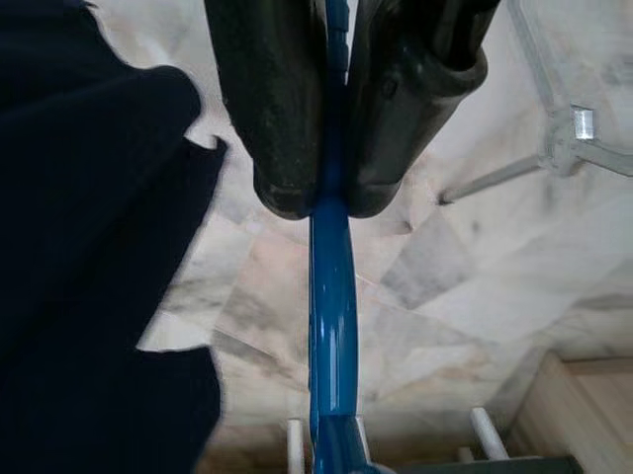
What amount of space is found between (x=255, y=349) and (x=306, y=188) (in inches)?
40.37

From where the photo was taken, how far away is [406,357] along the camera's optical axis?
1.117 m

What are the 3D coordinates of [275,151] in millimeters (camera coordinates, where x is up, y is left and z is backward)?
(15, 7, -65)

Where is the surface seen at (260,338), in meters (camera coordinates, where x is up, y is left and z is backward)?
(-0.251, 0.149, -1.027)

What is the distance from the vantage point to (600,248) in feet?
3.039

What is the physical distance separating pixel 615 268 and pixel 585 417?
378mm

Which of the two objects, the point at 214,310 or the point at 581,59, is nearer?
the point at 581,59

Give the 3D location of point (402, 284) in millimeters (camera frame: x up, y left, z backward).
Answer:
(-105, -204, -966)

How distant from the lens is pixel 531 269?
0.954m

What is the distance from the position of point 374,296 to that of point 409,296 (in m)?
0.090

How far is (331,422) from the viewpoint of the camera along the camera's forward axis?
79 mm

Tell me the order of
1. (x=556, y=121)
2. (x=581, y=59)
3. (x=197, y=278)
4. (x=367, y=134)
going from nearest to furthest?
(x=367, y=134), (x=556, y=121), (x=581, y=59), (x=197, y=278)

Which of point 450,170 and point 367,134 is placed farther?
point 450,170

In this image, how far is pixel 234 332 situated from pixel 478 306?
0.628 m

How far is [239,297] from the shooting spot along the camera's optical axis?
37.33 inches

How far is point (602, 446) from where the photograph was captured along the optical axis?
927mm

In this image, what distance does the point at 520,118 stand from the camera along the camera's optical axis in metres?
0.765

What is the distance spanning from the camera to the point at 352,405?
0.083 m

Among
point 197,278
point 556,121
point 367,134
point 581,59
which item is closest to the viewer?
point 367,134

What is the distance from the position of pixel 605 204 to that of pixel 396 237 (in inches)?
18.18

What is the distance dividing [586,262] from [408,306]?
0.434 m

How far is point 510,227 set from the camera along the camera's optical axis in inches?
34.95
